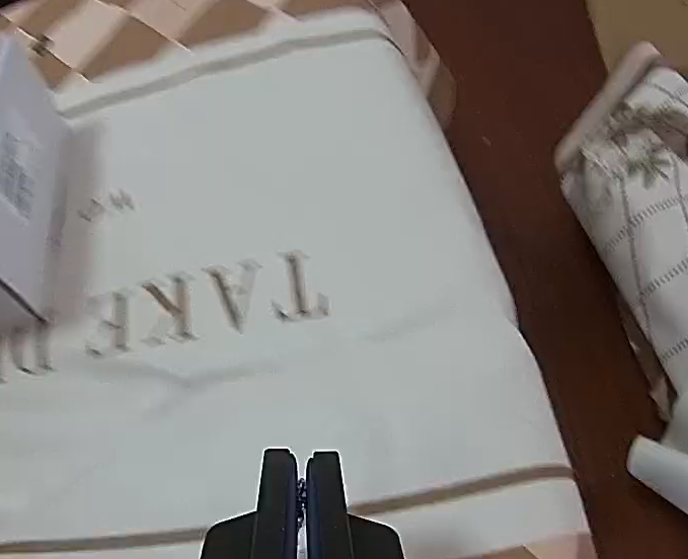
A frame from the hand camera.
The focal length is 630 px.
Find the distance between the point at x=280, y=377 and the camera.
=> It's 22.2 centimetres away.
Find the distance between the point at x=285, y=253 and the camera.
=> It's 24.7 centimetres away.
Find the distance between the point at x=317, y=484 and the camera.
=> It's 10.9 centimetres away.
Find the distance between the point at x=518, y=14 and the camera.
=> It's 96.3 centimetres away.
Find the distance between the point at x=130, y=29 and the camera.
=> It's 33.9 centimetres away.
